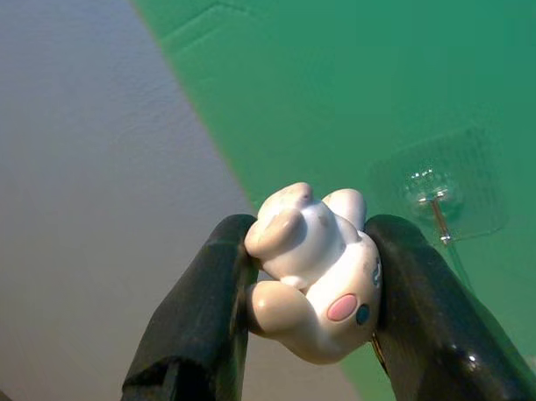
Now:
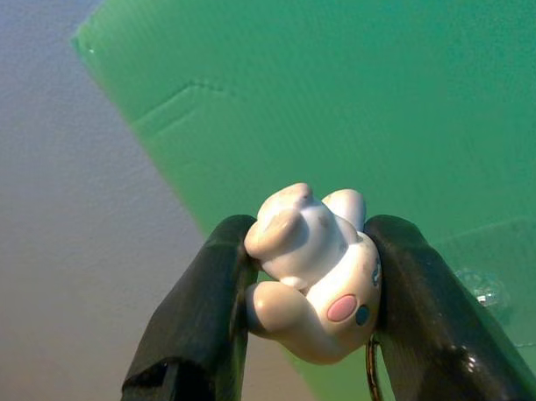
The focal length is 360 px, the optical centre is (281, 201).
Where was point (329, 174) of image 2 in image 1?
[327, 87]
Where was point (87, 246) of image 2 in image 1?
[103, 161]
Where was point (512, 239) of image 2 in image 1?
[466, 143]
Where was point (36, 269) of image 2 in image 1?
[51, 186]
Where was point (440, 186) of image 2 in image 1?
[414, 98]
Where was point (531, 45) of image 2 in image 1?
out of view
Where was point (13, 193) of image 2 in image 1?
[36, 110]
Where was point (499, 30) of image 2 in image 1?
out of view
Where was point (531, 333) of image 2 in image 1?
[476, 224]
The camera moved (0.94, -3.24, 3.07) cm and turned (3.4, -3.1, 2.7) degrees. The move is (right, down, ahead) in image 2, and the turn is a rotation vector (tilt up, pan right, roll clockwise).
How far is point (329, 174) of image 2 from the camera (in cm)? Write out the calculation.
In image 1: (327, 87)
Lens distortion: small
Without the rotation = (327, 87) rotated by (-3.4, 3.1, -2.7) degrees = (341, 107)
Parallax in y = 107 - 174 = -67 px
Pixels from centre = 107 - 201 = -94 px
Depth = (focal length * move down - pixels from centre * move ahead) / parallax = (360 * (-3.24) - (-94) * 3.07) / (-67) = (-1166.4 - (-288.58)) / (-67) = -877.82 / (-67) = 13.1 cm
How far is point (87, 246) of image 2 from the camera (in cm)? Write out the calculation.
In image 1: (103, 161)
Lens distortion: small
Without the rotation = (103, 161) rotated by (-3.4, 3.1, -2.7) degrees = (126, 191)
Parallax in y = 191 - 246 = -55 px
Pixels from centre = 191 - 201 = -10 px
Depth = (focal length * move down - pixels from centre * move ahead) / parallax = (360 * (-3.24) - (-10) * 3.07) / (-55) = (-1166.4 - (-30.7)) / (-55) = -1135.7 / (-55) = 20.6 cm
